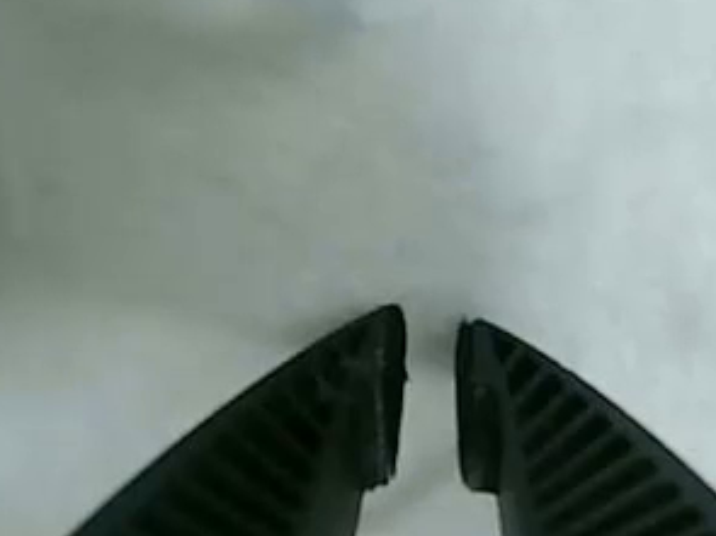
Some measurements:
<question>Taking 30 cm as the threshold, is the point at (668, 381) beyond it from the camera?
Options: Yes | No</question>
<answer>No</answer>
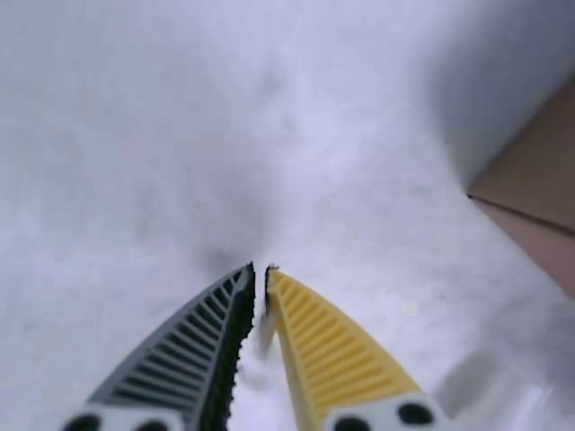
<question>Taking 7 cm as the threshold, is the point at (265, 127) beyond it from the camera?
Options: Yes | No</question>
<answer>Yes</answer>
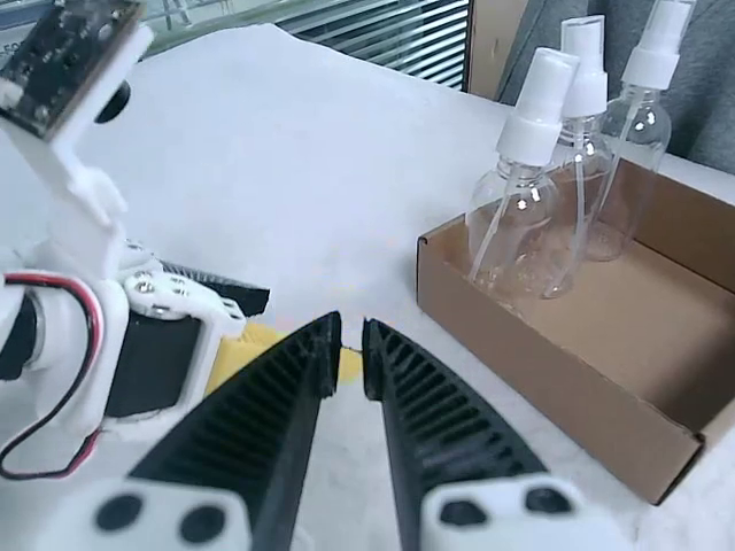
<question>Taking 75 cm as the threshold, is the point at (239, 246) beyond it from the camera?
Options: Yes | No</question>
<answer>No</answer>
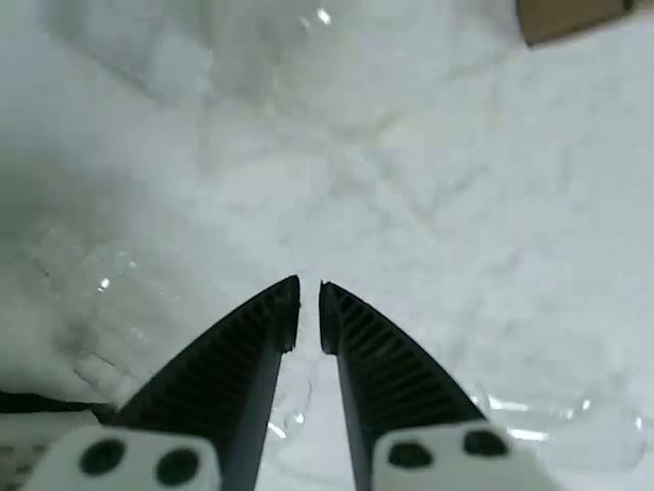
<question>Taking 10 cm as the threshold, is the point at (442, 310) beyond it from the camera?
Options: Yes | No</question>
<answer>Yes</answer>
